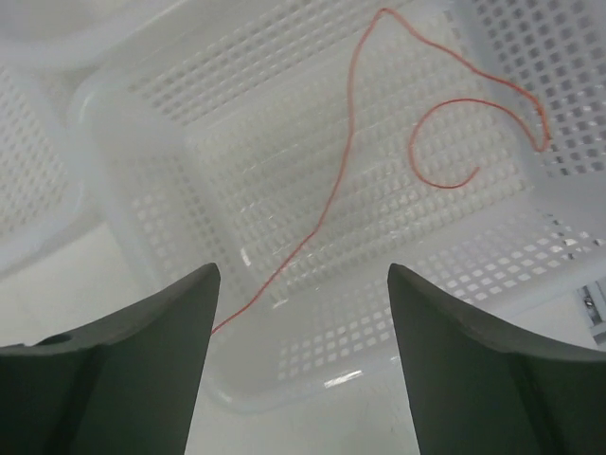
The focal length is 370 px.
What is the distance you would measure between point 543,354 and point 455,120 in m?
0.30

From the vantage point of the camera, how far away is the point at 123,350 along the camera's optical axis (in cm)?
7.3

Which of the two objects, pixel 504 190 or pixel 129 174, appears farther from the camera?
pixel 504 190

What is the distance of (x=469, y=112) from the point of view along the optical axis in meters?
0.32

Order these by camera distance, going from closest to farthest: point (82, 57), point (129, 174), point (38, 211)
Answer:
point (82, 57) < point (129, 174) < point (38, 211)

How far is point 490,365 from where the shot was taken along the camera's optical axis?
68mm

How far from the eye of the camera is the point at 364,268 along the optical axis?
0.35 meters

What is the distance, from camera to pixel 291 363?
0.29 m

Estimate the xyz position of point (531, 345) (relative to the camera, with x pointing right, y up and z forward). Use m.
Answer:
(0.044, -0.022, 0.070)

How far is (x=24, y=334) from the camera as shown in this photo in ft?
1.31

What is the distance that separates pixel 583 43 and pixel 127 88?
0.31 meters

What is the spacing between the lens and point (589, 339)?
0.34m

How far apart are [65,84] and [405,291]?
0.878 ft

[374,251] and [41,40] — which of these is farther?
[374,251]

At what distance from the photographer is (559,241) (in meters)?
0.27

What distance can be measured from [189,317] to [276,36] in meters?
0.24

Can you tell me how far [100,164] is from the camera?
0.862ft

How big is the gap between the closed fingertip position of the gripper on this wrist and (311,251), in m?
0.20

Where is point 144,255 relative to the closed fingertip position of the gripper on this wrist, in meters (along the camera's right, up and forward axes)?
(-0.114, 0.001, 0.117)

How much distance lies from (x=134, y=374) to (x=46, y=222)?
25.5 cm

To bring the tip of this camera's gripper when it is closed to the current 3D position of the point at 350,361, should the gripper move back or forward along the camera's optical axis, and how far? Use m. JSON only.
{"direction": "forward", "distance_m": 0.115}

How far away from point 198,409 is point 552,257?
1.179 ft

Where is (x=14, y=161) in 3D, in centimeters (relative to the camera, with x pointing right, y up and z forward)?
(-29.4, 7.2, 37.1)

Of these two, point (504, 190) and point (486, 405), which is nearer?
point (486, 405)

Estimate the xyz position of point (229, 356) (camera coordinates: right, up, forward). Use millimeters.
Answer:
(-59, -98, 289)

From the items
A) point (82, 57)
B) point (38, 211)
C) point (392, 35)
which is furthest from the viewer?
point (38, 211)

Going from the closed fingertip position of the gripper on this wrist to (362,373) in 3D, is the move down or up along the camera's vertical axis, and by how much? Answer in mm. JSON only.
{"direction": "down", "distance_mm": 82}
